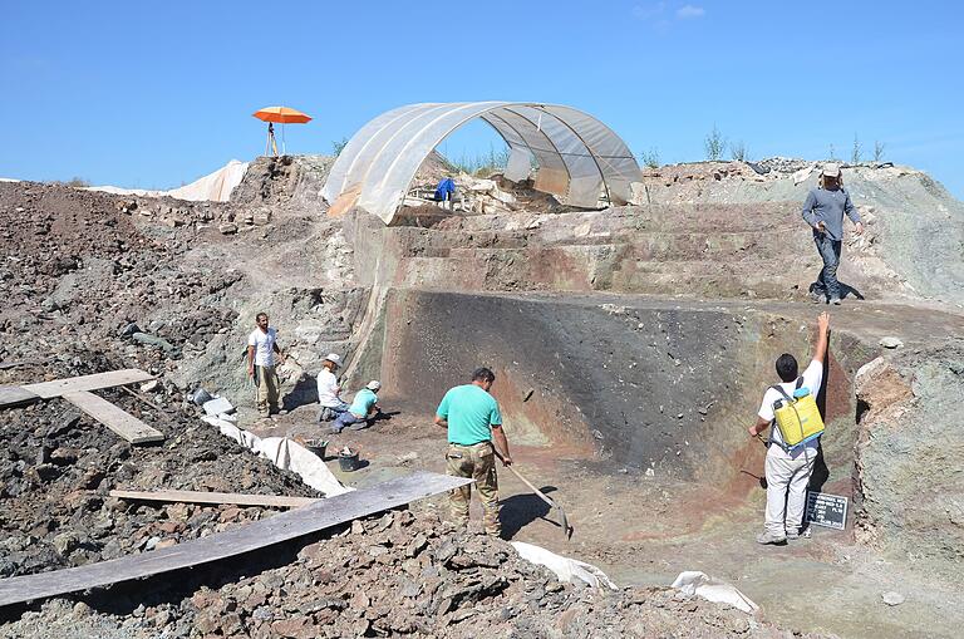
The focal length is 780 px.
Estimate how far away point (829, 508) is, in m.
5.551
